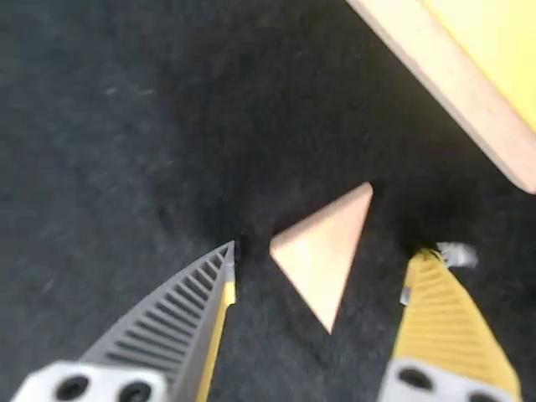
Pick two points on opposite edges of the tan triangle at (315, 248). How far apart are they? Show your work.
Real size ≈ 2.4 cm
Endpoints: (275, 236), (352, 259)
Apparent size = sqrt((352 - 275)^2 + (259 - 236)^2) = 80 px
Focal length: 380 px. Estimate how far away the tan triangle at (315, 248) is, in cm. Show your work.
Distance = focal length * real size / apparent size = 380 * 2.4 / 80 = 11.4 cm
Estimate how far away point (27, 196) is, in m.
0.116
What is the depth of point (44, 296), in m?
0.130
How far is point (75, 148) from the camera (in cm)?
11.0
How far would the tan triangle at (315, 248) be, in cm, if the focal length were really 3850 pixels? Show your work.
Distance = focal length * real size / apparent size = 3850 * 2.4 / 80 = 115.5 cm
